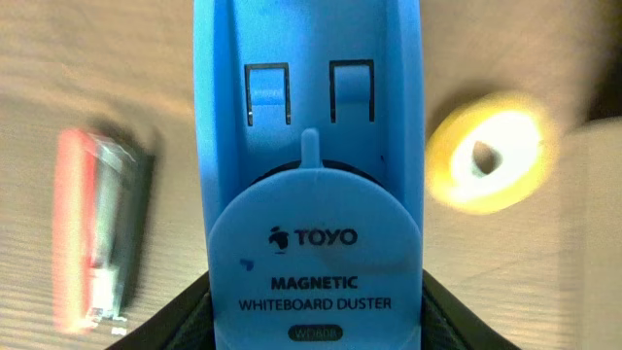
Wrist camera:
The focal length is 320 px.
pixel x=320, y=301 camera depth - 7.3 centimetres
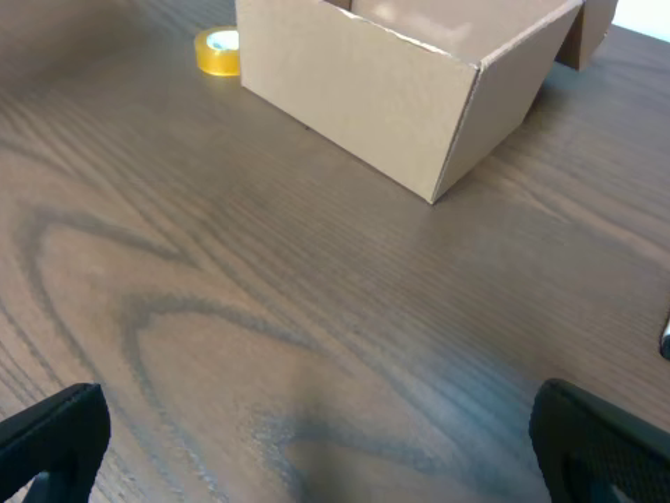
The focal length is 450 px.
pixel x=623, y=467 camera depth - 6.9 centimetres
